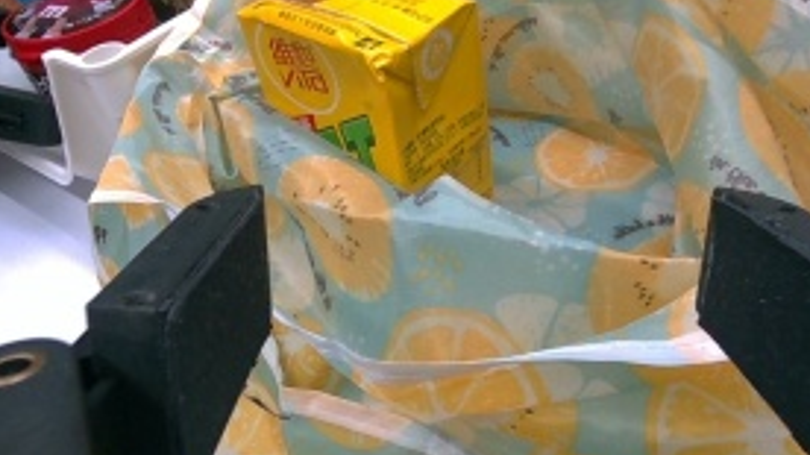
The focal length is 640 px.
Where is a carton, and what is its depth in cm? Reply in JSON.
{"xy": [374, 83], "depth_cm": 17.1}
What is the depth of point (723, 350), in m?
0.09
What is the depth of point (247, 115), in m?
0.20
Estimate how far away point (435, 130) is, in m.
0.19
